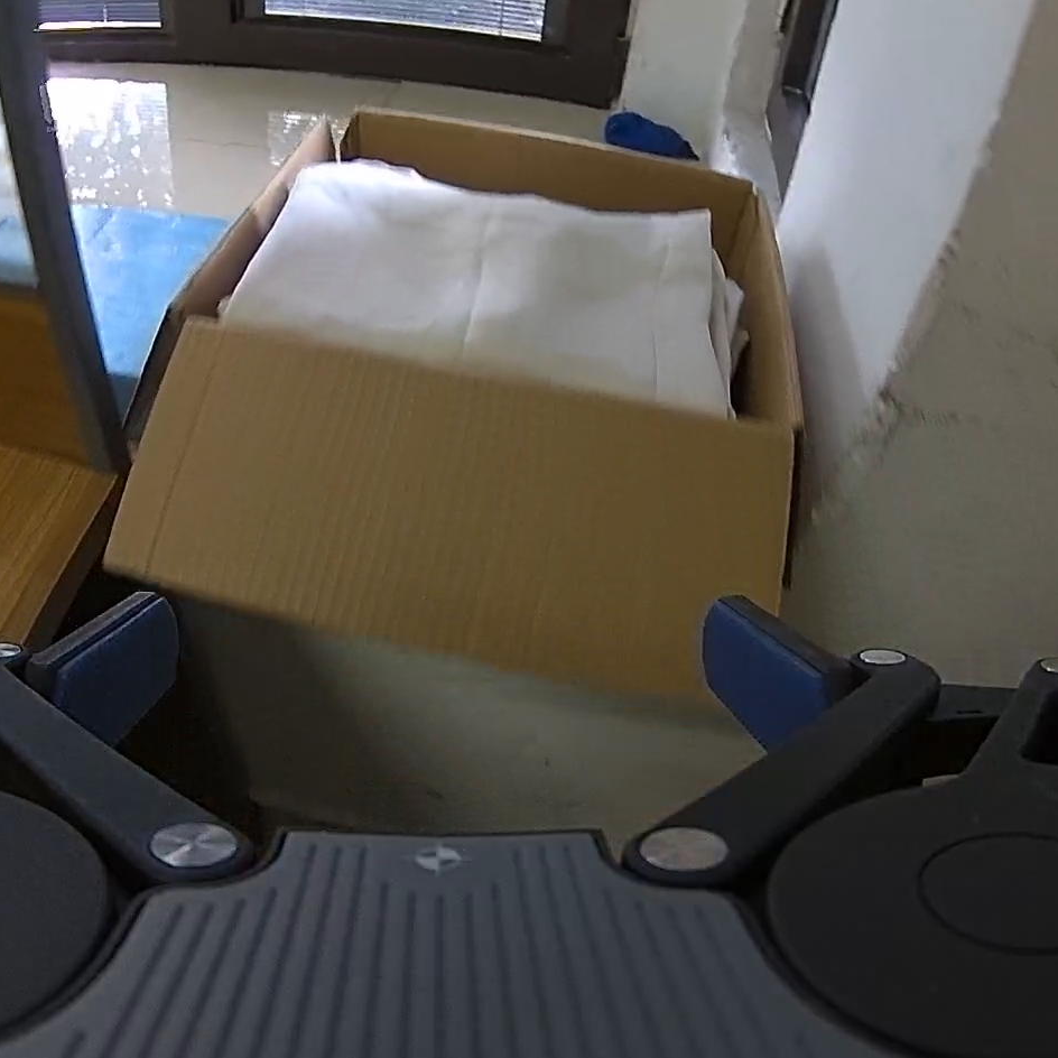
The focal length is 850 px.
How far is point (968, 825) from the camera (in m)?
0.055
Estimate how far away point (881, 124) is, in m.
0.445
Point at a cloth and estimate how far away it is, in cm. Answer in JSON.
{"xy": [384, 258], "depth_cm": 47.4}
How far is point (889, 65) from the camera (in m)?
0.437
